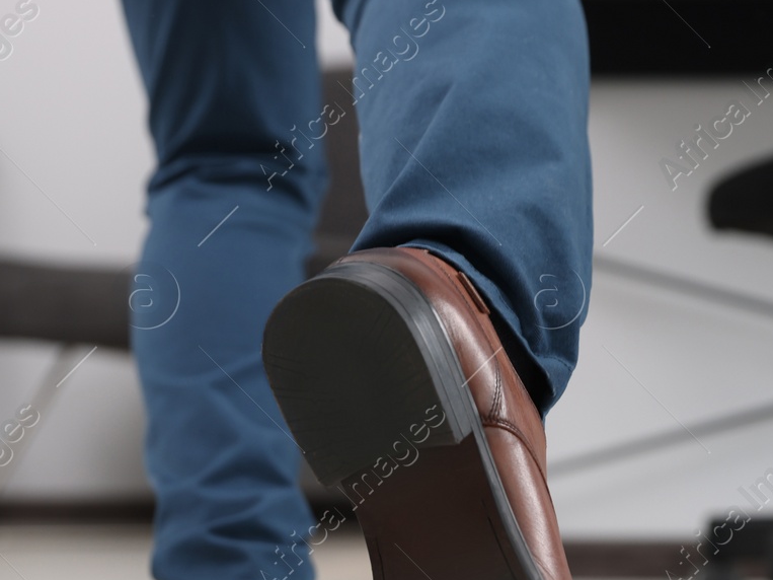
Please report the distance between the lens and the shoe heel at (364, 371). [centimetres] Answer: 72.4 centimetres
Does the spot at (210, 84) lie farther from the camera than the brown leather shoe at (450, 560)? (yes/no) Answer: yes
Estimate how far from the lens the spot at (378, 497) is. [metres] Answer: 0.734 metres
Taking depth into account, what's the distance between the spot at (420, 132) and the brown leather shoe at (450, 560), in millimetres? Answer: 183 millimetres
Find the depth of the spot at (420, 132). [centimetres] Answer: 77.4 centimetres
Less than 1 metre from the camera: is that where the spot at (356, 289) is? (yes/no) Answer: yes
